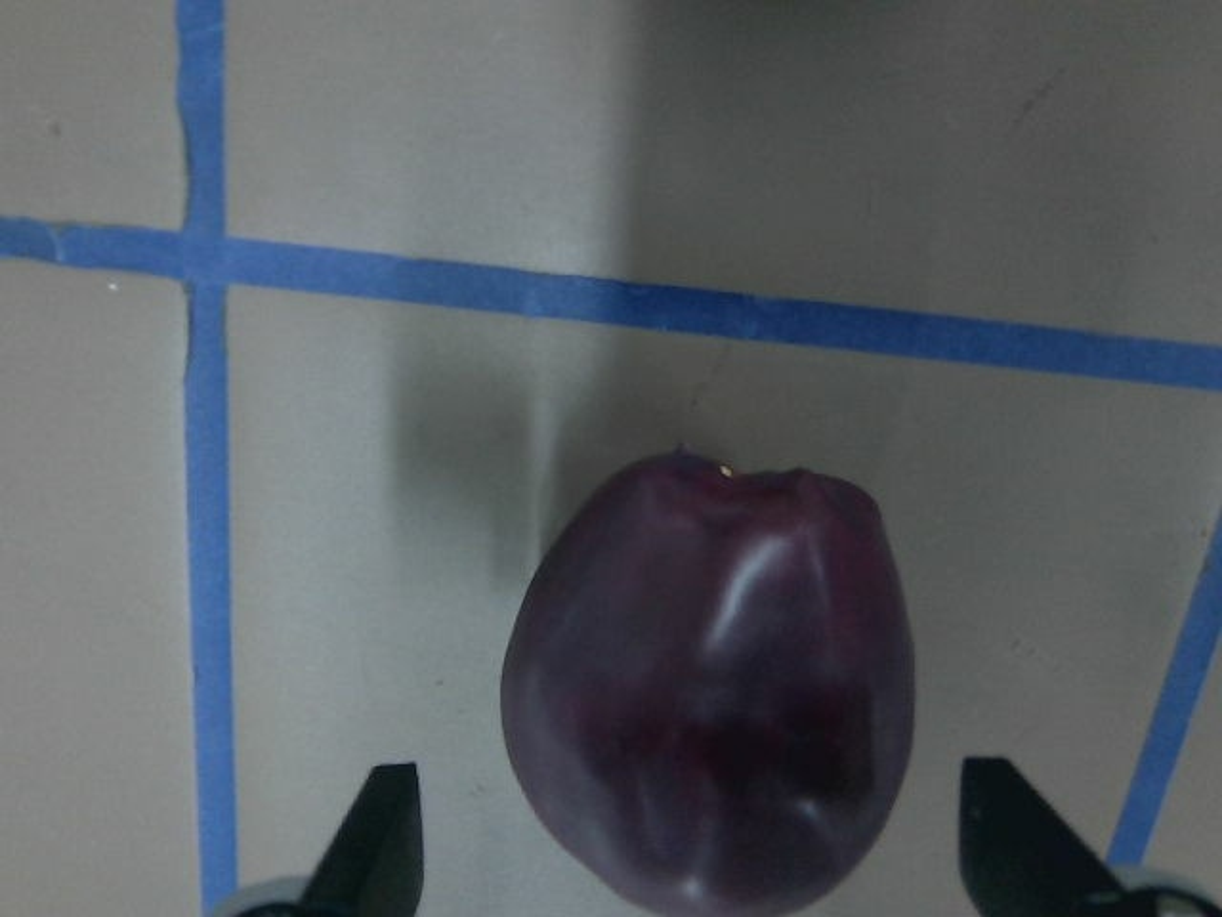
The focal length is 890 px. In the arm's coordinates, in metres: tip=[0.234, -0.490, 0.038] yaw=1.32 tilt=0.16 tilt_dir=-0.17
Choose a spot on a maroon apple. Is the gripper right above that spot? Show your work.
Maroon apple: at (707, 679)
Where the gripper would land: (684, 779)
Error right in the image ≈ 0.004 m
Error up in the image ≈ 0.021 m
Image right, in the arm's axes = (cos(yaw), sin(yaw)) = (cos(1.32), sin(1.32)) = (0.248, 0.969)
Image up, in the arm's axes = (-sin(yaw), cos(yaw)) = (-0.969, 0.248)
Move = error right · image right + error up · image up = 0.004 · (0.248, 0.969) + 0.021 · (-0.969, 0.248) = (-0.019, 0.009) m
Target = tip + move = (0.234, -0.490) + (-0.019, 0.009) = (0.215, -0.481) m
Distance to move = √((-0.019)² + 0.009²) = 0.021 m
Lined up (within 0.02 m)? 0.021 ≥ 0.02, so no
